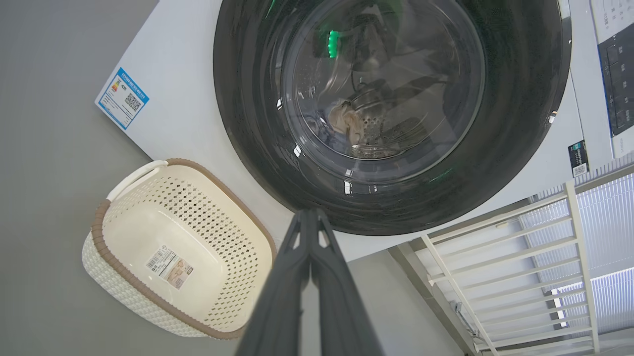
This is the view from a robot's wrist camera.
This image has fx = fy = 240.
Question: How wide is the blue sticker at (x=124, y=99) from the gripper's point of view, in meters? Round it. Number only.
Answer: 0.07

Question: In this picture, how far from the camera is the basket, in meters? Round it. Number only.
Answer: 0.48

